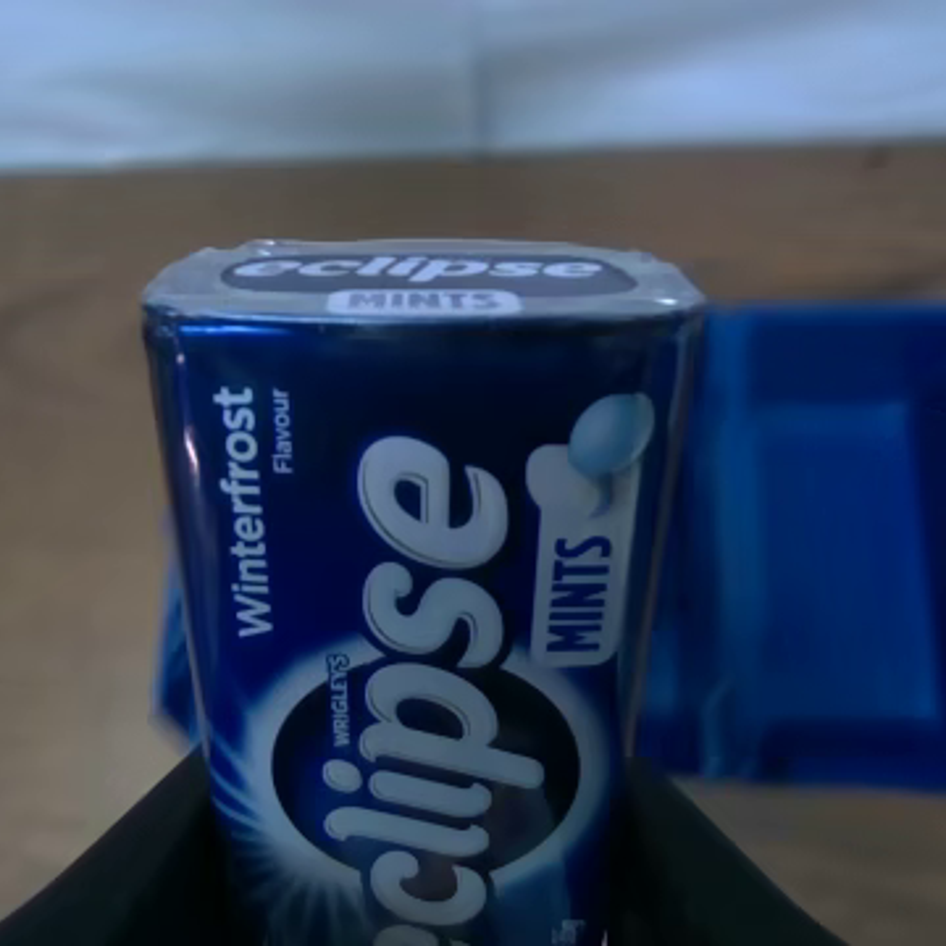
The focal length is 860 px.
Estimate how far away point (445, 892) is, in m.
0.071
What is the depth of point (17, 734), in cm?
37.7
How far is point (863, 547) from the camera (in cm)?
36.0
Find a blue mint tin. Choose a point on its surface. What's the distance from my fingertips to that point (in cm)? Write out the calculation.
Where the fingertips would meet: at (438, 745), depth ≈ 9.9 cm
Blue mint tin: at (429, 631), depth ≈ 6.5 cm
Ahead = object depth - fingertip depth = 6.5 - 9.9 = -3.4 cm
Right of the fingertips ≈ -0.1 cm
Down from the fingertips ≈ -1.9 cm
Distance = √(ahead² + right² + down²) = √((-3.4)² + (-0.1)² + (-1.9)²) = 3.9 cm
